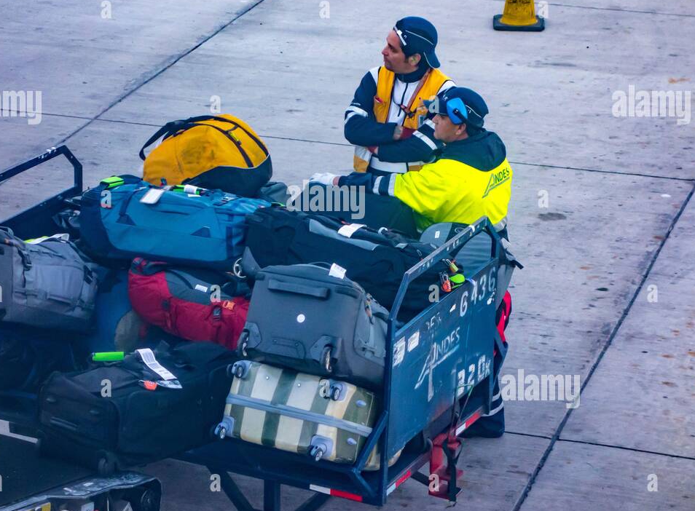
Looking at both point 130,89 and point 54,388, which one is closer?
point 54,388

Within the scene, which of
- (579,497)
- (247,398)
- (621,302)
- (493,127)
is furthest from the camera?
(493,127)

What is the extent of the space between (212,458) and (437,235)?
1.45 meters

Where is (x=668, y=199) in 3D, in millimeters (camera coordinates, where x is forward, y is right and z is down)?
(9213, 2237, -394)

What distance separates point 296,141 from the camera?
9.96m

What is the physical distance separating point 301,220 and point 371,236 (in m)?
0.32

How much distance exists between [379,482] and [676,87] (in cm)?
681

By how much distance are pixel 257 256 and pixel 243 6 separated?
739 centimetres

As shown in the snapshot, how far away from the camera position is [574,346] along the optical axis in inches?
292

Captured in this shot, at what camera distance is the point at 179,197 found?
592cm

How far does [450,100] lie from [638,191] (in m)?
3.25

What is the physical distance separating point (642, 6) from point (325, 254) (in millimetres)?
8185

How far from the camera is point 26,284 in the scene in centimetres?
550

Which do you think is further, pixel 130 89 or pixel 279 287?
pixel 130 89

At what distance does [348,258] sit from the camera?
562cm

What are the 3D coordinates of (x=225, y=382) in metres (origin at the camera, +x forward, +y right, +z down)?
(5.46, -0.51, 0.53)

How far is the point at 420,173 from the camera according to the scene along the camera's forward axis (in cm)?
635

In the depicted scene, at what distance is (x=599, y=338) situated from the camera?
24.6 ft

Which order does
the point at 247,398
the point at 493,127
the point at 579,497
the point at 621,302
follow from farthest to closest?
the point at 493,127
the point at 621,302
the point at 579,497
the point at 247,398

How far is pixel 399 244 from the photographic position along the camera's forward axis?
579 centimetres

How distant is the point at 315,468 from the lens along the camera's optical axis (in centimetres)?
524

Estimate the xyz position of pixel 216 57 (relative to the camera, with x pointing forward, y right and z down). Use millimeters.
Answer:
(11541, -1157, -1746)
